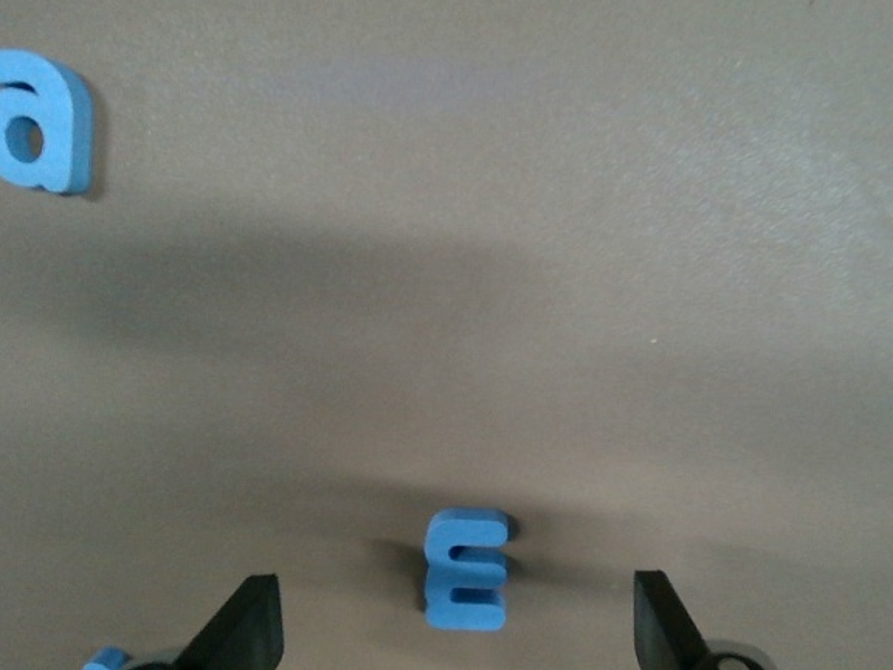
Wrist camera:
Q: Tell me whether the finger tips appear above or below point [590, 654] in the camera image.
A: Above.
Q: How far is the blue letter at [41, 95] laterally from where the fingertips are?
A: Left 106 mm.
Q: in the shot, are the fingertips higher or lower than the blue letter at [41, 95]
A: Lower.
